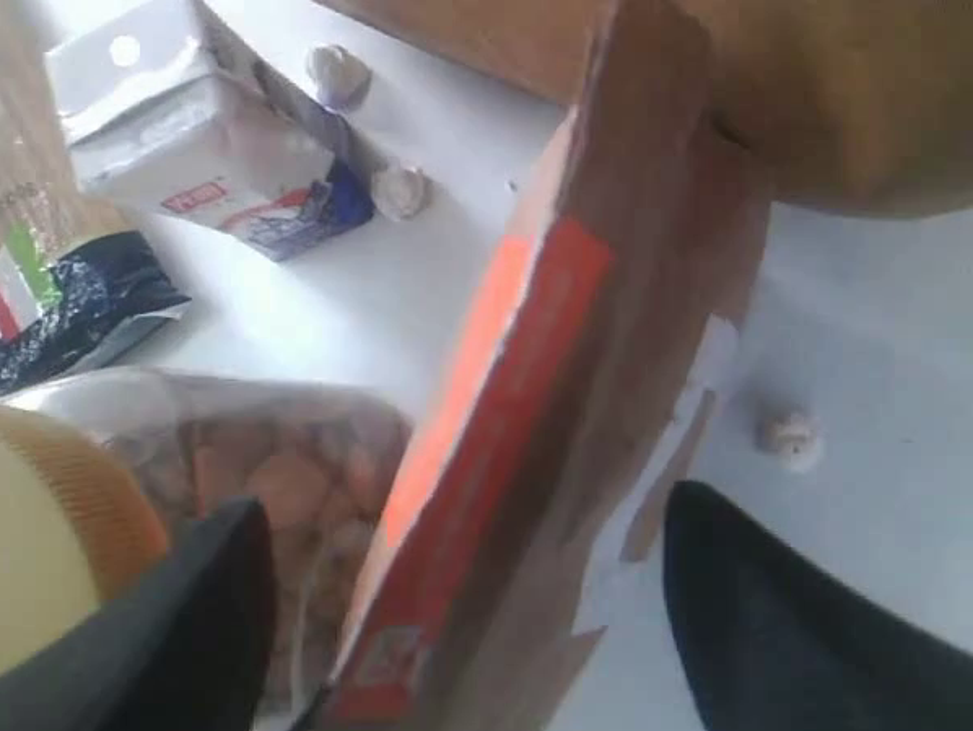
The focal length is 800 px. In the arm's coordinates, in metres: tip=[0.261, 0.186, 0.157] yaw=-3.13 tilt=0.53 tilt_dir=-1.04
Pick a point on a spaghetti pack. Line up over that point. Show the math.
Spaghetti pack: pixel (15, 210)
Where the gripper would land: (446, 570)
Gap right in the image ≈ -0.198 m
Gap up in the image ≈ 0.099 m
Image right, in the arm's axes = (cos(yaw), sin(yaw)) = (cos(-3.13), sin(-3.13)) = (-1.000, -0.012)
Image up, in the arm's axes = (-sin(yaw), cos(yaw)) = (0.012, -1.000)
Move = gap right × image right + gap up × image up = -0.198 × (-1.000, -0.012) + 0.099 × (0.012, -1.000) = (0.199, -0.097) m
Target = tip + move = (0.261, 0.186) + (0.199, -0.097) = (0.460, 0.089) m
Distance to move = √(0.199² + (-0.097)²) = 0.221 m
Lined up already (within 0.02 m)? 0.221 ≥ 0.02, so no
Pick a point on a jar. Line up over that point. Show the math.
Jar: pixel (31, 538)
Where the gripper would land: (446, 570)
Gap right in the image ≈ -0.061 m
Gap up in the image ≈ 0.003 m
Image right, in the arm's axes = (cos(yaw), sin(yaw)) = (cos(-3.13), sin(-3.13)) = (-1.000, -0.012)
Image up, in the arm's axes = (-sin(yaw), cos(yaw)) = (0.012, -1.000)
Move = gap right × image right + gap up × image up = -0.061 × (-1.000, -0.012) + 0.003 × (0.012, -1.000) = (0.061, -0.002) m
Target = tip + move = (0.261, 0.186) + (0.061, -0.002) = (0.322, 0.184) m
Distance to move = √(0.061² + (-0.002)²) = 0.061 m
Lined up already (within 0.02 m)? 0.061 ≥ 0.02, so no
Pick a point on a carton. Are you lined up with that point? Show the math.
Carton: pixel (217, 148)
Where the gripper would land: (446, 570)
Gap right in the image ≈ -0.070 m
Gap up in the image ≈ 0.087 m
Image right, in the arm's axes = (cos(yaw), sin(yaw)) = (cos(-3.13), sin(-3.13)) = (-1.000, -0.012)
Image up, in the arm's axes = (-sin(yaw), cos(yaw)) = (0.012, -1.000)
Move = gap right × image right + gap up × image up = -0.070 × (-1.000, -0.012) + 0.087 × (0.012, -1.000) = (0.071, -0.086) m
Target = tip + move = (0.261, 0.186) + (0.071, -0.086) = (0.332, 0.100) m
Distance to move = √(0.071² + (-0.086)²) = 0.112 m
Lined up (within 0.02 m)? 0.112 ≥ 0.02, so no
